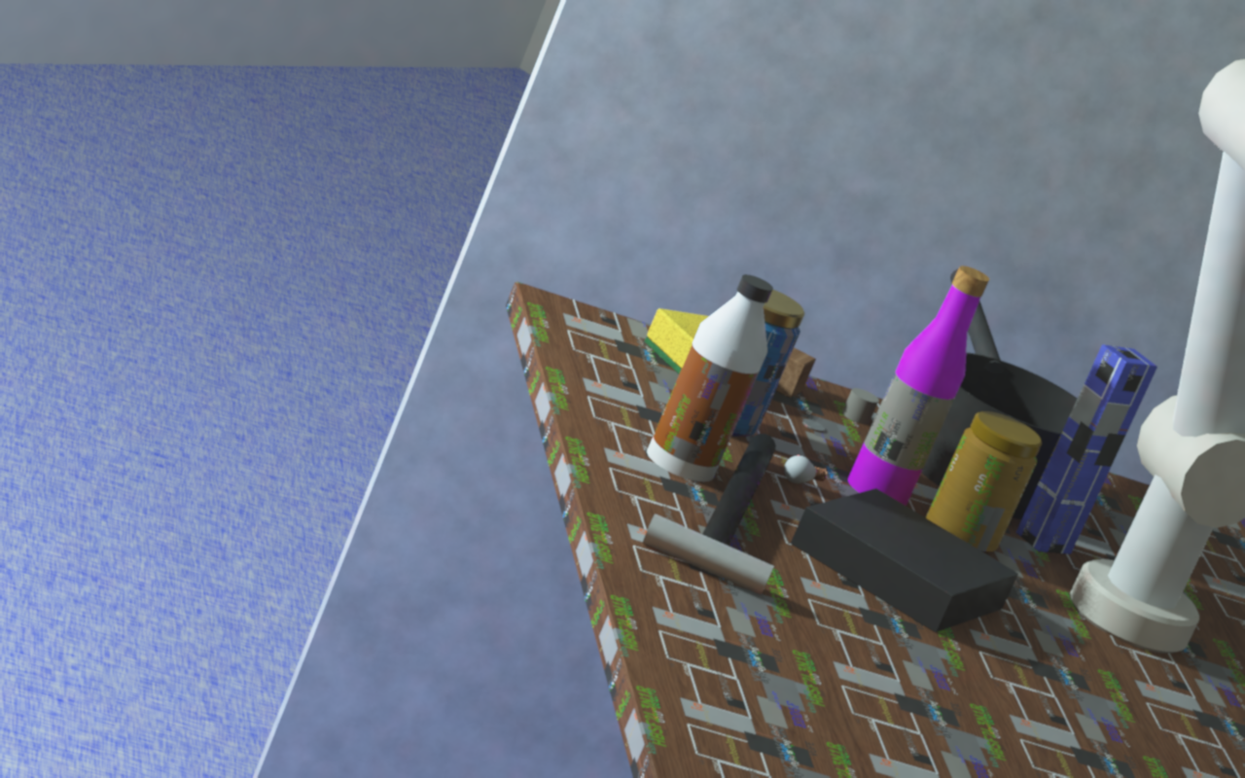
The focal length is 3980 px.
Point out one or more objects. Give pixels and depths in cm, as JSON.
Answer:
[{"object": "box", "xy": [904, 559], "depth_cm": 347.4}]

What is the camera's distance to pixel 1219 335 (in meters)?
3.522

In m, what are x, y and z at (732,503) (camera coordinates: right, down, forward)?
(0.096, 0.100, 3.479)

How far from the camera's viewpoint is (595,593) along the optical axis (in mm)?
3271

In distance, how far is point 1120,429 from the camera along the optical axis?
3.724 m

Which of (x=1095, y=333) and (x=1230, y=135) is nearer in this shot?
(x=1230, y=135)

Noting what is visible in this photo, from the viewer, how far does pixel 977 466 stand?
3.644 metres

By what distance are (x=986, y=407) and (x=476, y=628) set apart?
0.746 meters

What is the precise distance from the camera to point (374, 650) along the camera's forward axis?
13.999 feet

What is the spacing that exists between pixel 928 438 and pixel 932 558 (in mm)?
211

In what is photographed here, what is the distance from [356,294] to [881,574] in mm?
2585

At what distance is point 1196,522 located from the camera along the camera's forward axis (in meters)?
3.576

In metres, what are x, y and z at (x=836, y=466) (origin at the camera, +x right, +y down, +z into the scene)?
(0.202, 0.073, 3.752)

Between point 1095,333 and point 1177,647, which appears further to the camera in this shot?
point 1095,333

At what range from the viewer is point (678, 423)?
3555 mm

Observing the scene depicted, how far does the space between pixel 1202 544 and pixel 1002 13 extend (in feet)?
2.339

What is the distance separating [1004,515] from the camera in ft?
12.020

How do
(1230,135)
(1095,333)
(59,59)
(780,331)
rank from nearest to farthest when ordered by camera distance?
(1230,135), (780,331), (1095,333), (59,59)
